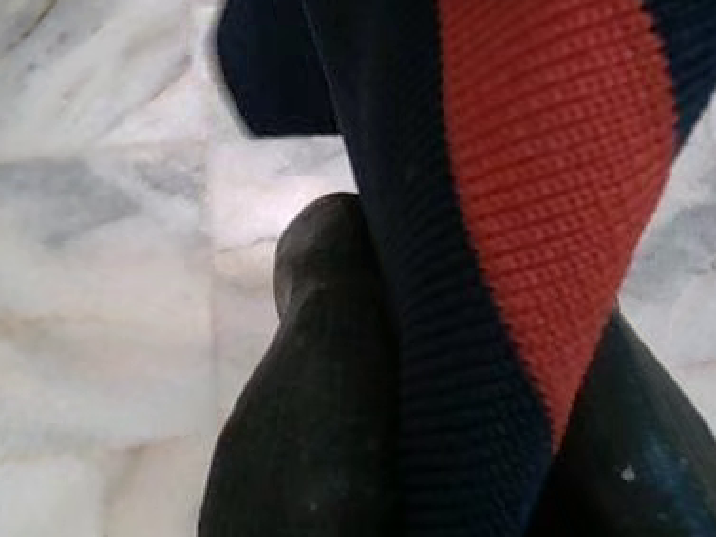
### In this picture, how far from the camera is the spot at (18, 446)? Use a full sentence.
The camera's distance to the spot at (18, 446) comes out to 30 in.

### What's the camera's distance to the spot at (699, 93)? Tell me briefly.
The depth of the spot at (699, 93) is 2 in.

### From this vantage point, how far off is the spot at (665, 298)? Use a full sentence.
The range from the camera to the spot at (665, 298) is 32 in.

